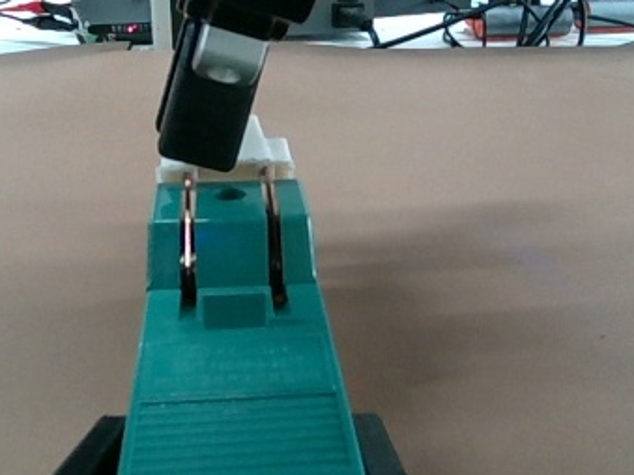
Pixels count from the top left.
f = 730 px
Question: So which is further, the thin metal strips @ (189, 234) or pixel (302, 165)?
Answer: pixel (302, 165)

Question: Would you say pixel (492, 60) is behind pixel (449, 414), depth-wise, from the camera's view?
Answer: yes

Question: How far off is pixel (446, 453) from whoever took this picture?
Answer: 17.2 centimetres

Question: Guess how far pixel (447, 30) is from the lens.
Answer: 66.4 centimetres

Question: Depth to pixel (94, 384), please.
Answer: 19.1 centimetres

